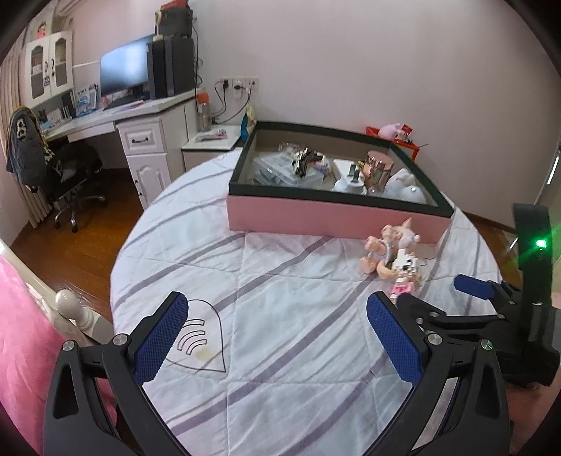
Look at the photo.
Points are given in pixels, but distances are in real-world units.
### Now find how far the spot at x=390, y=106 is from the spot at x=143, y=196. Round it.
169 cm

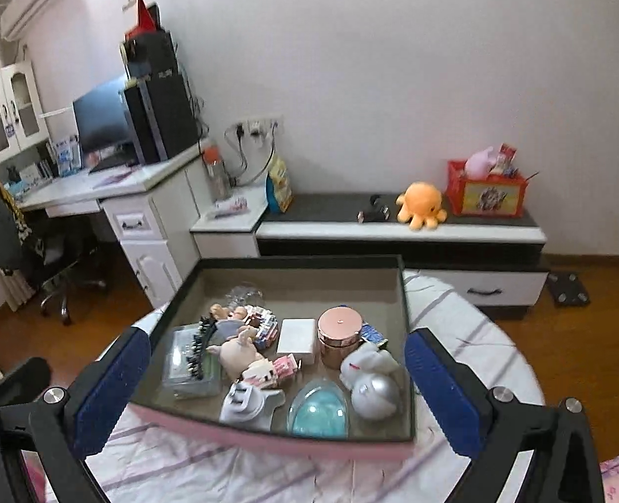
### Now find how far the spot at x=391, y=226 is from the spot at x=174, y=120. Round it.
100 cm

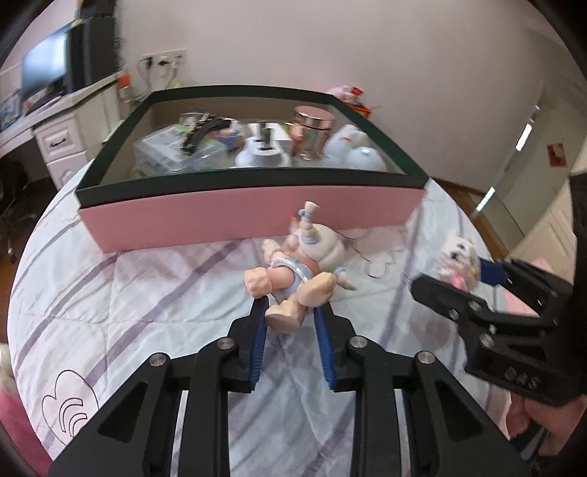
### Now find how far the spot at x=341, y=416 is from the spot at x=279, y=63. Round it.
140 cm

